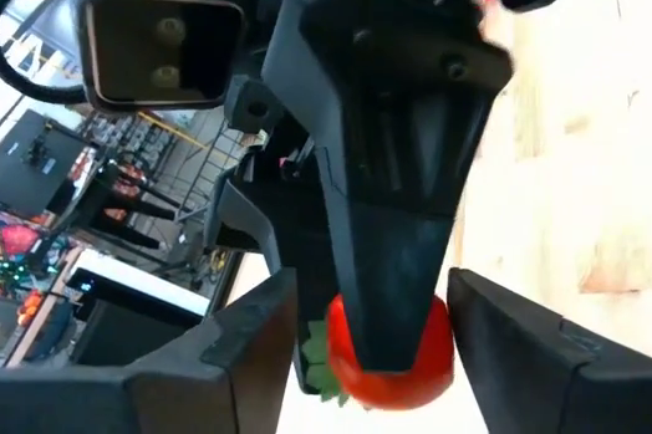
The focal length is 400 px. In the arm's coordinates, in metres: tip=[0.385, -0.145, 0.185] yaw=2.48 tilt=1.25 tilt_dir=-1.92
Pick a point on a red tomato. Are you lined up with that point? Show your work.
Red tomato: at (396, 392)
Spot straight below the gripper: below the picture
Error right in the picture ≈ -0.001 m
Error up in the picture ≈ -0.026 m (as if seen from straight overhead; perspective puts the point's pixel above the landing spot)
Picture right, in the arm's axes = (cos(yaw), sin(yaw)) = (cos(2.48), sin(2.48)) = (-0.789, 0.614)
Picture up, in the arm's axes = (-sin(yaw), cos(yaw)) = (-0.614, -0.789)
Move = error right * picture right + error up * picture up = -0.001 * (-0.789, 0.614) + (-0.026) * (-0.614, -0.789) = (0.017, 0.020) m
New position = tip + move = (0.385, -0.145) + (0.017, 0.020) = (0.402, -0.125) m
Distance to move = sqrt(0.017^2 + 0.020^2) = 0.026 m
Lined up (within 0.02 m)? 0.026 >= 0.02, so no
